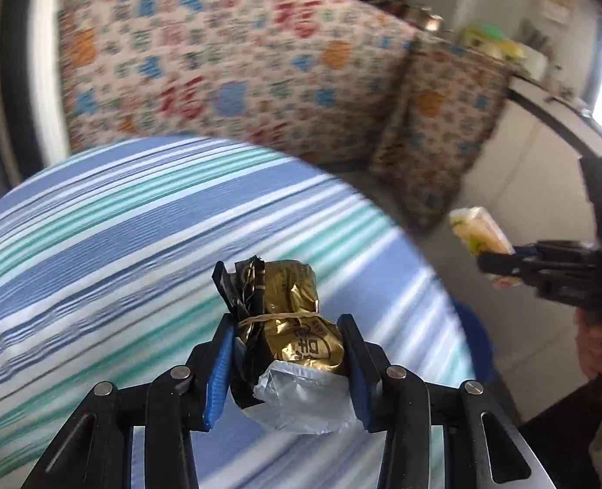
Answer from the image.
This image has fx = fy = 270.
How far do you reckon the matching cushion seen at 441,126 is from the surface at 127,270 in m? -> 0.827
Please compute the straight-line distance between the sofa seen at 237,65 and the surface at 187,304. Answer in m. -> 0.570
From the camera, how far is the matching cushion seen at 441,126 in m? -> 0.666
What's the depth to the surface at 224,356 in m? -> 0.086
